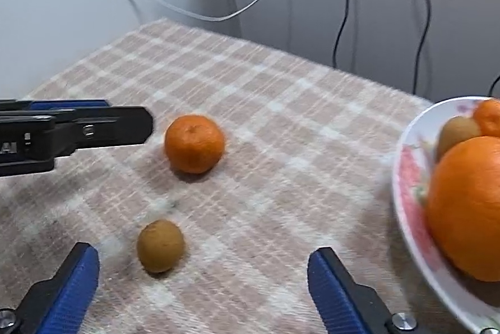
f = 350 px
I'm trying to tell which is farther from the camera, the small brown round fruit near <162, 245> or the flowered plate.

the small brown round fruit

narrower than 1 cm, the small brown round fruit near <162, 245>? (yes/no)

no

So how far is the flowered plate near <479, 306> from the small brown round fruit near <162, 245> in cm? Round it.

approximately 16 cm

